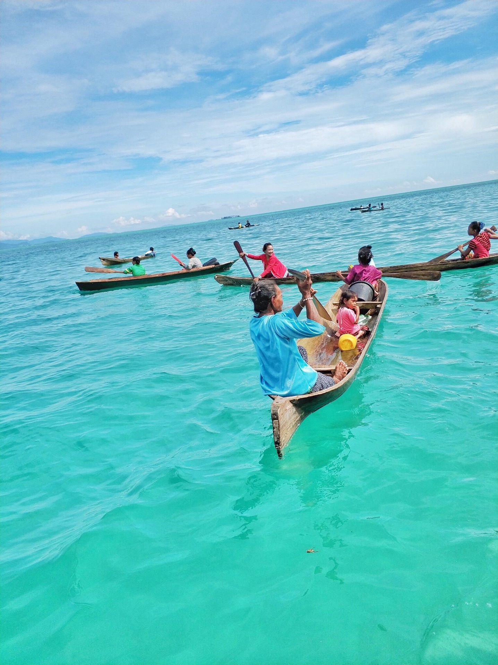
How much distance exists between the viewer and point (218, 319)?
12.0 m

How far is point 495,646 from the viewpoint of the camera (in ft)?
8.77

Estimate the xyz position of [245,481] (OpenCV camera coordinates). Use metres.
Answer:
(-0.05, 1.70, 4.65)

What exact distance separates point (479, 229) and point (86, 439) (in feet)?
39.6

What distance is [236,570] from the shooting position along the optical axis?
140 inches

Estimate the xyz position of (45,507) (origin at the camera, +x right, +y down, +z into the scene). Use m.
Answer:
(-2.37, 2.04, 4.75)

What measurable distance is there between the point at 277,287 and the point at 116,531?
299cm

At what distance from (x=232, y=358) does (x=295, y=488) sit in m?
4.39

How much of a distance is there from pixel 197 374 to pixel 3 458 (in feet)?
11.3

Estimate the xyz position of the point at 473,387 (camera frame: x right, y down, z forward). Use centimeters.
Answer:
(321, 79, 583)

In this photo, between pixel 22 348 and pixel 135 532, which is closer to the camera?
pixel 135 532

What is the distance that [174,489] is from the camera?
4.70 meters

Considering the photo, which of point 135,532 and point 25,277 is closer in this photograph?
point 135,532

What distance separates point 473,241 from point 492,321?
201 inches

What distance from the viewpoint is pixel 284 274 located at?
44.1ft

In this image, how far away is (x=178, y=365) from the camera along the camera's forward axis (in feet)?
28.2

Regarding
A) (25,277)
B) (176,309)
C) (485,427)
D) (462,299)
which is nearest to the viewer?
(485,427)

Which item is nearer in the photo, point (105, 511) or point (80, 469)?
point (105, 511)

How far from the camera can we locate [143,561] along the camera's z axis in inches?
149

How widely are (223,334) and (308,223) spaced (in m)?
52.2

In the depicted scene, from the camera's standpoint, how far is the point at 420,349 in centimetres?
756

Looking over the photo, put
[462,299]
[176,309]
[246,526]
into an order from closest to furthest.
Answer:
[246,526]
[462,299]
[176,309]

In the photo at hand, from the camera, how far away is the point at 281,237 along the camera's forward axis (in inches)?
1609
